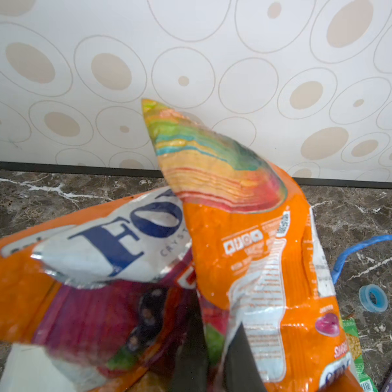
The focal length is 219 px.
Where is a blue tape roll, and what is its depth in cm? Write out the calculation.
Pixel: (372, 298)
Edges: (359, 300), (386, 296)
Size in the image = √((386 - 359)² + (300 - 296)²) = 27 px
Real size ≈ 5.4 cm
Distance = focal length × real size / size in the image = 219 × 5.4 / 27 = 43.8 cm
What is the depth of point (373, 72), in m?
0.37
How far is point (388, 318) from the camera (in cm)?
44.7
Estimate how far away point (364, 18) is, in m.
0.30
